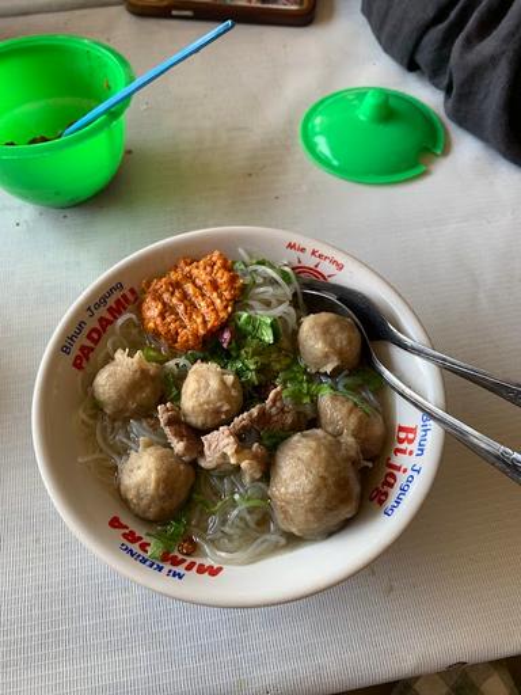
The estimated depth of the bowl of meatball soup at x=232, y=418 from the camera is 17.3in.
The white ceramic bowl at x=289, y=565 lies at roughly 16.0in from the camera.
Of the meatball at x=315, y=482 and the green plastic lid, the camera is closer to the meatball.
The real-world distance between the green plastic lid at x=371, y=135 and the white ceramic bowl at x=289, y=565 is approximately 11.3in.
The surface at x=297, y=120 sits 24.0in from the camera.
